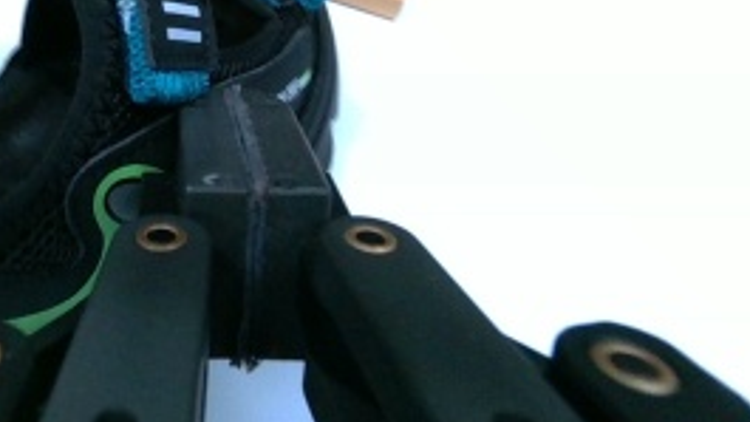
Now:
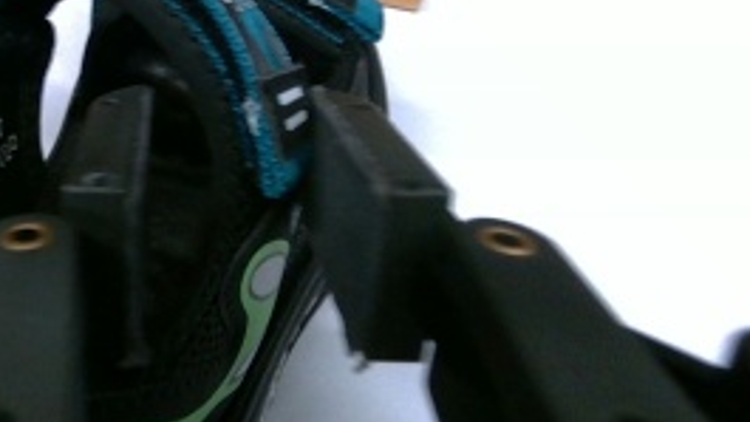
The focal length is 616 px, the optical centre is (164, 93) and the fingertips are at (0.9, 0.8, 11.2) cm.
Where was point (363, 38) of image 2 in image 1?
[302, 4]
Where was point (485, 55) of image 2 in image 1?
[452, 67]
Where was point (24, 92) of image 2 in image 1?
out of view
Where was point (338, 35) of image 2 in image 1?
out of view
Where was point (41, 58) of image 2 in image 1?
out of view
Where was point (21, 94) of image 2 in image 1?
out of view
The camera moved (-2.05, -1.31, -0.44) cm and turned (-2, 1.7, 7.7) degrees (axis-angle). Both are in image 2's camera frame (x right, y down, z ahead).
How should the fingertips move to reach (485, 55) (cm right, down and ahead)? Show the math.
In image 1: (452, 67)
Lens distortion: small
Without the rotation = (452, 67) rotated by (2, -1.7, -7.7) degrees = (424, 9)
Shift in x = 424 − 485 = -61 px
Pixels from centre = 424 − 164 = 260 px
Depth = (focal length × move right − pixels from centre × move ahead) ÷ shift = (616 × (-2.05) − 260 × (-0.44)) ÷ (-61) = (-1262.8 − (-114.4)) ÷ (-61) = -1148.4 ÷ (-61) = 18.8 cm
Right of the camera = (x − centre x) × depth ÷ focal length = (485 − 164) × 18.8 ÷ 616 = 9.8 cm
Down from the camera = (y − centre y) × depth ÷ focal length = (55 − 93) × 18.8 ÷ 616 = -1.2 cm
Offset = (right, down, depth) − fingertips = (9.8, -1.2, 18.8) − (0.9, 0.8, 11.2) = (8.9, -2.0, 7.6) cm
If I closed now, would that point be between the fingertips? no
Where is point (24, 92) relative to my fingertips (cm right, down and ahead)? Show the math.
In image 1: out of view, so can't triangulate
Depth ≈ 12.3 cm
Right of the camera = (x − centre x) × depth ÷ focal length = (24 − 164) × 12.3 ÷ 616 = -2.8 cm
Down from the camera = (y − centre y) × depth ÷ focal length = (92 − 93) × 12.3 ÷ 616 = 0.0 cm
Offset = (right, down, depth) − fingertips = (-2.8, 0.0, 12.3) − (0.9, 0.8, 11.2) = (-3.7, -0.8, 1.1) cm
If I closed now, would that point be between the fingertips? maybe
